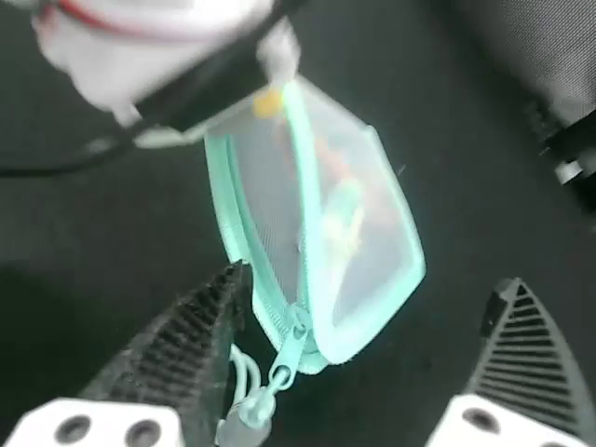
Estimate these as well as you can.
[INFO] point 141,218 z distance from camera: 10 inches.
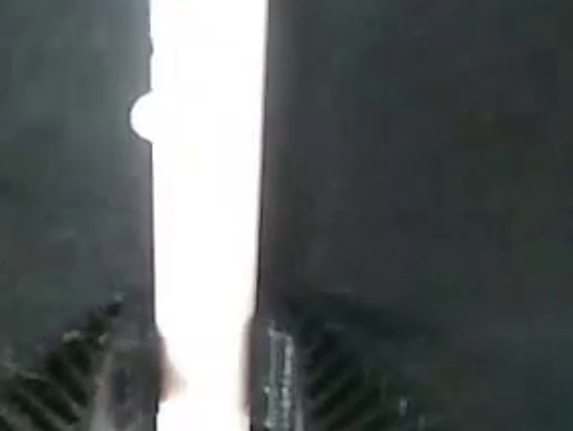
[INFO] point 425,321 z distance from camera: 5 inches.
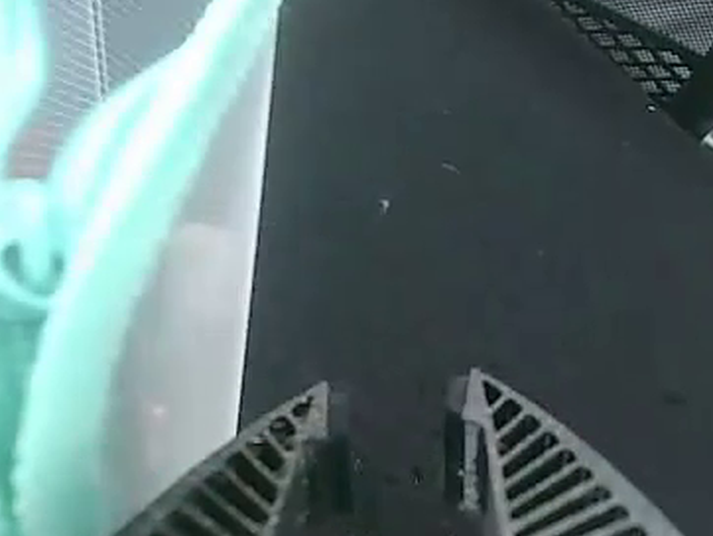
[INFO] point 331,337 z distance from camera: 12 inches.
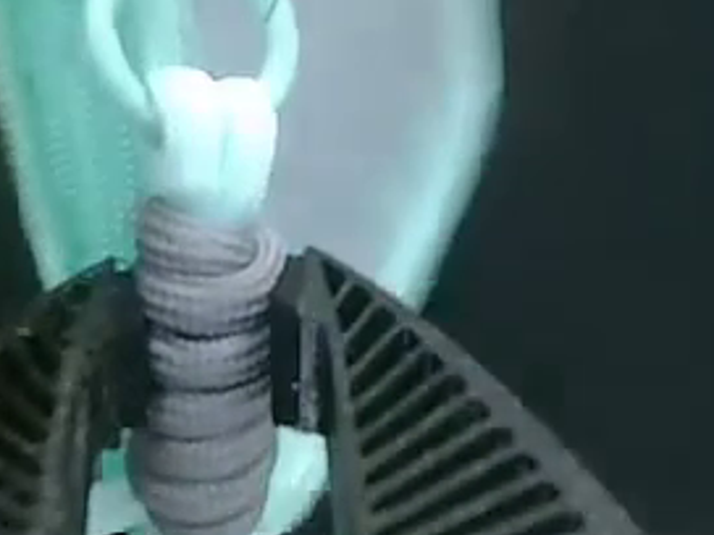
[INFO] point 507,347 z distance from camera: 13 inches.
